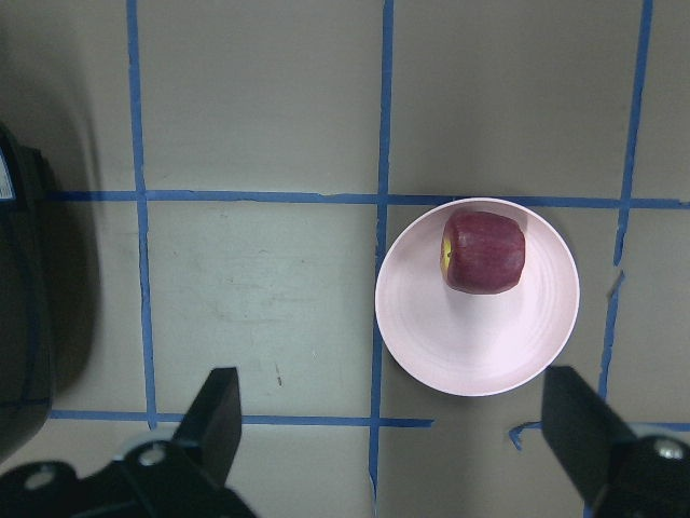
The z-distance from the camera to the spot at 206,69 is 47.8 cm.
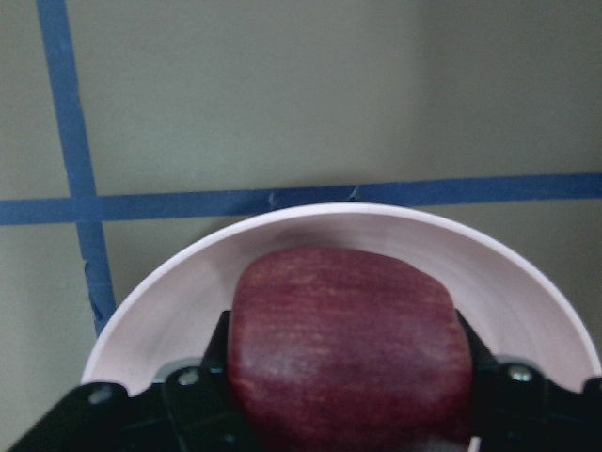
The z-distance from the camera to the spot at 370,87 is 15.5 cm.
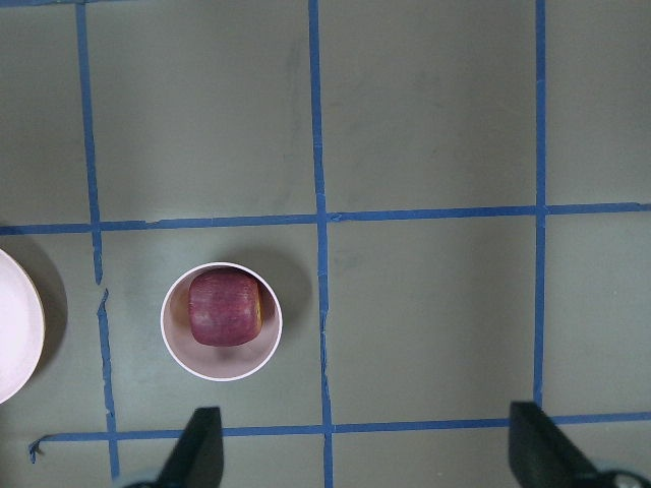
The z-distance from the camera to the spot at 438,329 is 52.1 cm.
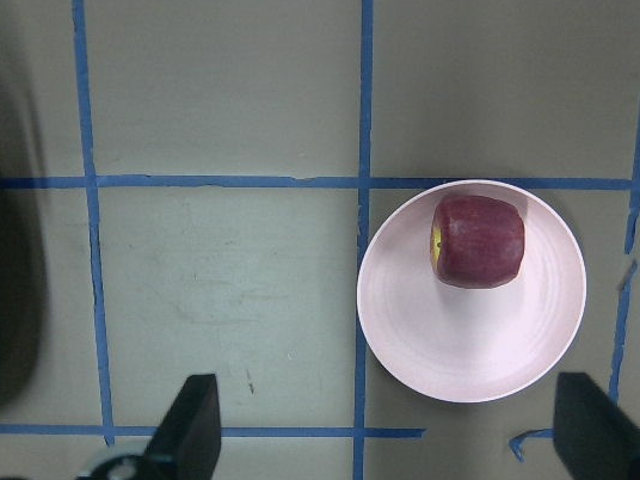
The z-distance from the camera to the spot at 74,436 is 54.3 cm.
